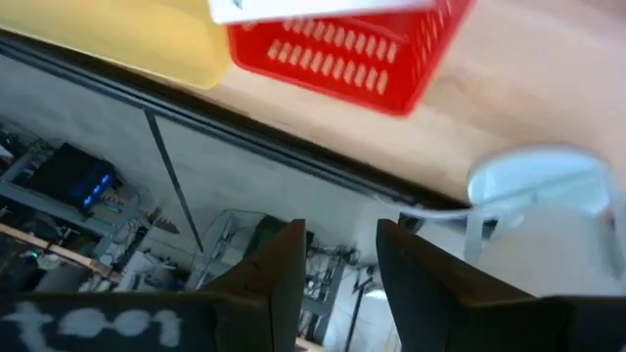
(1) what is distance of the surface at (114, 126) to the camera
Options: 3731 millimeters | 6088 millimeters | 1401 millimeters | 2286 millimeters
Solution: 2286 millimeters
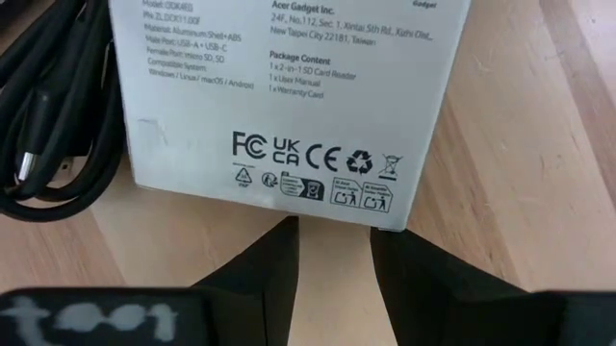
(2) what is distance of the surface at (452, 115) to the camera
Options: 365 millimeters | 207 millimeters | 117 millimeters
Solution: 117 millimeters
